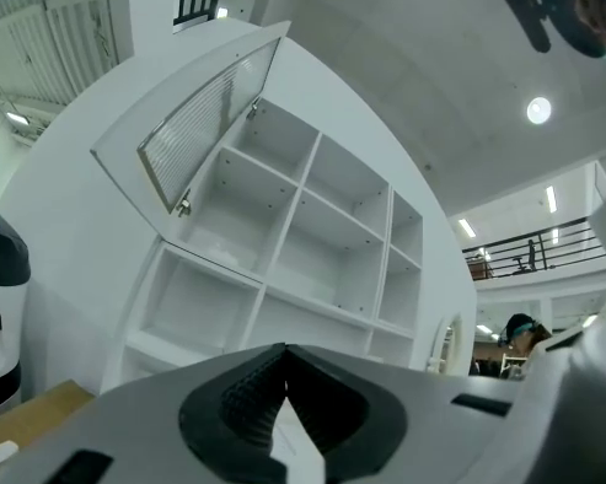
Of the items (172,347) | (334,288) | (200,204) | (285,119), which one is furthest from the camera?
(334,288)

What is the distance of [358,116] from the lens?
4.666 feet

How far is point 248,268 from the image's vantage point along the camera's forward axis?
68.4 cm

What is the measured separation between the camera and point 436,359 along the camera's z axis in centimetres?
107.6

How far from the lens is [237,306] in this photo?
623 mm

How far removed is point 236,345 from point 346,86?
7.336 feet

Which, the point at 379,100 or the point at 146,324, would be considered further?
the point at 379,100

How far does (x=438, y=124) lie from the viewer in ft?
10.578

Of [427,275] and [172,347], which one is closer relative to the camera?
[172,347]

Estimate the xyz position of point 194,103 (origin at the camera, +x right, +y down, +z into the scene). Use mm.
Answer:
(-171, -231, 236)

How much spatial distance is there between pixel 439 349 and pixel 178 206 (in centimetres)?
174.6

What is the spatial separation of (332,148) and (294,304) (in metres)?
0.678

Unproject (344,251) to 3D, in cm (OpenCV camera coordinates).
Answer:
(20.2, 4.4, 88.9)

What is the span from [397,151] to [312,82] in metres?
0.960

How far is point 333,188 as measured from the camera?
3.193ft

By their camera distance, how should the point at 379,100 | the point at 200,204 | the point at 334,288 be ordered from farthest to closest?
1. the point at 379,100
2. the point at 334,288
3. the point at 200,204

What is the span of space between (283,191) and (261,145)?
0.391 metres

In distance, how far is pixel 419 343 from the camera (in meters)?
1.083

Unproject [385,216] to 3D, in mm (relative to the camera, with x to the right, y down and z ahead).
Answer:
(354, -109, 771)

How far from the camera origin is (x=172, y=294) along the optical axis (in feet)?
1.739

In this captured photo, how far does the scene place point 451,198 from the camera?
14.238 ft

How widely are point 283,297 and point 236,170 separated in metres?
0.471

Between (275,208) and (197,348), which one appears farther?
(275,208)
